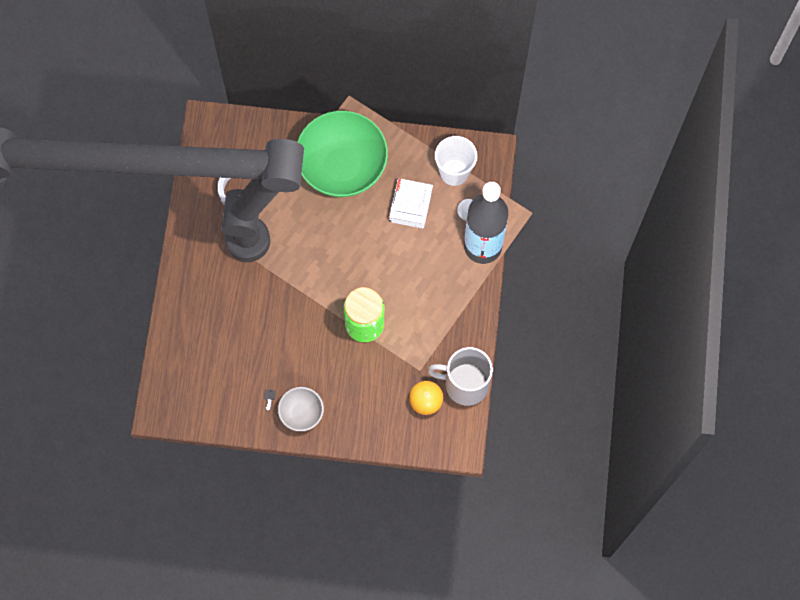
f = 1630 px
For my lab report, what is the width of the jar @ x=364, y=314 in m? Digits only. 0.07
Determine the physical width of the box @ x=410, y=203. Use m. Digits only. 0.07
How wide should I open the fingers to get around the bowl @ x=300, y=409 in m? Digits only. 0.09
